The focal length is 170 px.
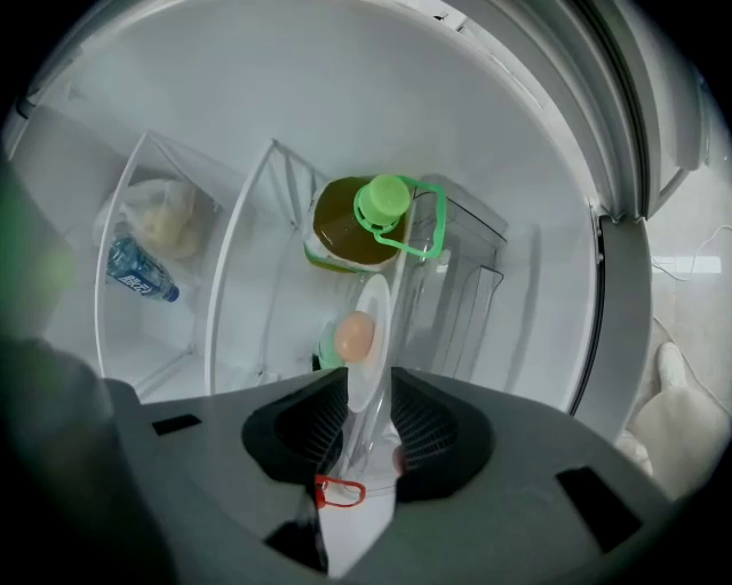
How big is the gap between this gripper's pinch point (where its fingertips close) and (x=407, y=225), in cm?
14.2

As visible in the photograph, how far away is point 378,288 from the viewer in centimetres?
18.2

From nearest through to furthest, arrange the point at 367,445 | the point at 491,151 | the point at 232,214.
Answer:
the point at 491,151
the point at 232,214
the point at 367,445

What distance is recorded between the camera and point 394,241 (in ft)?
0.409

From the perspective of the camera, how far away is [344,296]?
0.394m

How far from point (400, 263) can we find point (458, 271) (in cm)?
6.5

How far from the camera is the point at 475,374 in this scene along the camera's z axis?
20.3cm

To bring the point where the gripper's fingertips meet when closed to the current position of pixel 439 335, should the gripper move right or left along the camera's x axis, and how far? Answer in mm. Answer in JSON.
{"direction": "right", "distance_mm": 84}

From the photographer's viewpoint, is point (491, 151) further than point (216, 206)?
No

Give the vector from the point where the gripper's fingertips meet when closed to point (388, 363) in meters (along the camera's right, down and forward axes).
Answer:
(0.027, 0.019, 0.049)

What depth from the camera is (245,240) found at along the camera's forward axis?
37.3 centimetres

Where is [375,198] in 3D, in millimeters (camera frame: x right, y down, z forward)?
(5, -56, 99)

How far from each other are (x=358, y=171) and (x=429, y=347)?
21.2cm

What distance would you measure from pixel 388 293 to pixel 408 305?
0.025m

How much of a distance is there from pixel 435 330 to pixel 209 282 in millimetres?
502

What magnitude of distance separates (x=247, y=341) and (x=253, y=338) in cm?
1.7

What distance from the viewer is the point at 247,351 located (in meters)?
0.380

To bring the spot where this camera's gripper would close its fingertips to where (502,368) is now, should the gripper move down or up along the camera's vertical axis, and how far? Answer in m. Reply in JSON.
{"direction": "down", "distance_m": 0.046}

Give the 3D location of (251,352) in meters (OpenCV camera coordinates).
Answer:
(-0.299, 0.165, 0.383)

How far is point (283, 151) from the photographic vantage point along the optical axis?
154mm

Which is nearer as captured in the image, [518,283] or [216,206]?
[518,283]

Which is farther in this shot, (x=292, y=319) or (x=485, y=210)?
(x=292, y=319)

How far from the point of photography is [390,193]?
10.1 cm

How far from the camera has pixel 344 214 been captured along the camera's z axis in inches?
5.41

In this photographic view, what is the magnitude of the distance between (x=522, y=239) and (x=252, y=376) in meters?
0.596

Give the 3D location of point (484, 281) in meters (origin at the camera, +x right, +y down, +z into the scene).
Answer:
(0.134, -0.008, 0.176)

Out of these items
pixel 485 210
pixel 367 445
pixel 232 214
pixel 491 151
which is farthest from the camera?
pixel 485 210
